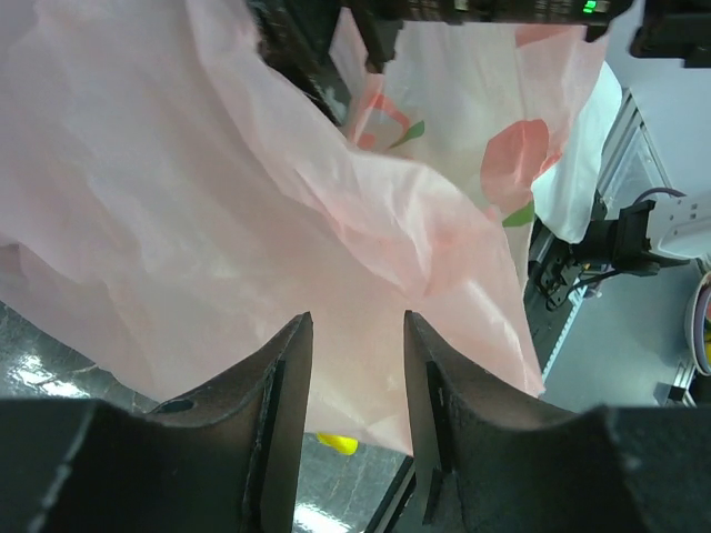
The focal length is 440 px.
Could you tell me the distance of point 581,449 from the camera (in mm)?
36

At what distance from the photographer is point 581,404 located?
0.68 meters

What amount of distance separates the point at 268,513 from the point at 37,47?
0.925ft

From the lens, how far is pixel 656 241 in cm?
49.3

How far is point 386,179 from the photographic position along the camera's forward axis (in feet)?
0.57

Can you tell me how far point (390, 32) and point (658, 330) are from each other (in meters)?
0.84

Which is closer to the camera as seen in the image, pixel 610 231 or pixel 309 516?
pixel 309 516

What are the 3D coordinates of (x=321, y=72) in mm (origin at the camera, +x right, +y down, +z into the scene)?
(-20, -98, 216)

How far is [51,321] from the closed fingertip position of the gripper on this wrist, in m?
0.24

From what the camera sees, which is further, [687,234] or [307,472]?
[687,234]

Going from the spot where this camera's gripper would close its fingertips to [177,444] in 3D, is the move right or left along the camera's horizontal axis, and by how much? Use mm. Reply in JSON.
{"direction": "left", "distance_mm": 18}

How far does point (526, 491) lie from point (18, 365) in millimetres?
340

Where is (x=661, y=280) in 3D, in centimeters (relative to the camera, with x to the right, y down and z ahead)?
(57.4, 2.3, 82.5)

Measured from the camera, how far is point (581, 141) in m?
0.58

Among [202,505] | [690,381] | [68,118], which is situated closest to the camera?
[202,505]

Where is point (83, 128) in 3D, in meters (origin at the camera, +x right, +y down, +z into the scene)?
(-0.154, -0.078, 0.239)

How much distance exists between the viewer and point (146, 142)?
0.788 feet

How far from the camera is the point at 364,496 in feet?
1.47

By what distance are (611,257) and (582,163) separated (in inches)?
5.21

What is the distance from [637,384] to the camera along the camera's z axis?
0.79 metres

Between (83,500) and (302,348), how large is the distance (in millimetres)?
90

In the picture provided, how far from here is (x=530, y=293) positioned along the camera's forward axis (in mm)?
587

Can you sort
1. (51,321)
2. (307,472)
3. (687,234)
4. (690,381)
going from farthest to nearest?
1. (690,381)
2. (687,234)
3. (307,472)
4. (51,321)

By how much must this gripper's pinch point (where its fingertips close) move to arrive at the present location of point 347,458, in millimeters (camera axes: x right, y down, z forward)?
(-13, 171, 284)

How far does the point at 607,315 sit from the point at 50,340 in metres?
0.75

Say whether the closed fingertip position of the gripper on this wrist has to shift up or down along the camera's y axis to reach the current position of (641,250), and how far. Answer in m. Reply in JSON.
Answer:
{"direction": "up", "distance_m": 0.040}

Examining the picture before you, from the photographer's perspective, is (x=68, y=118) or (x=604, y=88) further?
(x=604, y=88)
